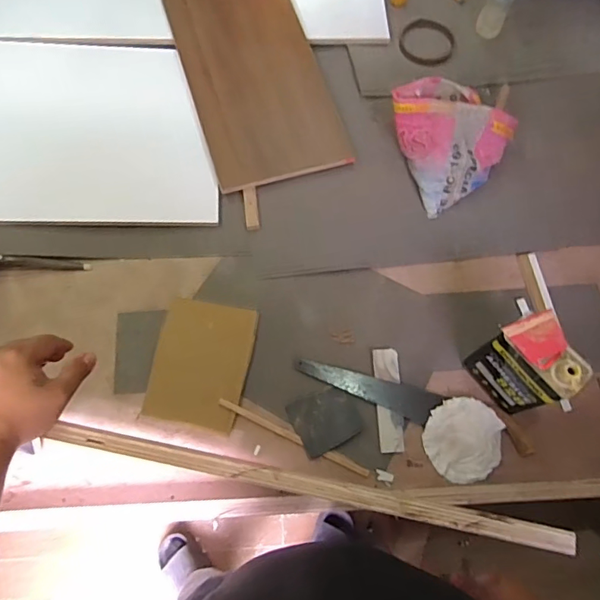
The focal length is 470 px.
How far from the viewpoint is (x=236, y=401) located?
1.068 m

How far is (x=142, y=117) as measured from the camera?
1.317m

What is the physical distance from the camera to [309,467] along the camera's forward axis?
1.019 meters

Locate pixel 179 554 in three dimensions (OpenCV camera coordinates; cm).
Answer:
(-31.7, 67.0, 121.9)

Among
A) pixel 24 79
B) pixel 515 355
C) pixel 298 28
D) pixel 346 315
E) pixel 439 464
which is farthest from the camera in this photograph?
pixel 298 28

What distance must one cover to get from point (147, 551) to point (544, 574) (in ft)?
3.696

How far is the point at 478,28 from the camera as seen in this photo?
1.499m

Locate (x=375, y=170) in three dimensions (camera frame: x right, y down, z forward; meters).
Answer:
(0.204, -0.348, 1.292)

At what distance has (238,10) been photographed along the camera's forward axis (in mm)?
1423

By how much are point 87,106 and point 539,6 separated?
1332 mm

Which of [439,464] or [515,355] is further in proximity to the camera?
[439,464]

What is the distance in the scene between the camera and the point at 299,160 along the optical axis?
126.9cm

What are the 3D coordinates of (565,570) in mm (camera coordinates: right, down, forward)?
(736, 750, 1279)

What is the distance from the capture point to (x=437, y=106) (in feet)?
3.877

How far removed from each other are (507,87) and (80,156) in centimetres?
117.3

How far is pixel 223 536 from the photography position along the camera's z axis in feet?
4.115

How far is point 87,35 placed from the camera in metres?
1.407

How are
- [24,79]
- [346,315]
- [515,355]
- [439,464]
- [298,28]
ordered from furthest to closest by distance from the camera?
[298,28], [24,79], [346,315], [439,464], [515,355]

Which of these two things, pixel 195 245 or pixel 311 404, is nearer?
pixel 311 404

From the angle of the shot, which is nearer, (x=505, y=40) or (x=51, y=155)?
(x=51, y=155)

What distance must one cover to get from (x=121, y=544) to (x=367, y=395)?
0.865m

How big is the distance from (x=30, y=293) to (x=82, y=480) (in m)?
0.462

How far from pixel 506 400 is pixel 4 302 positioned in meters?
1.181
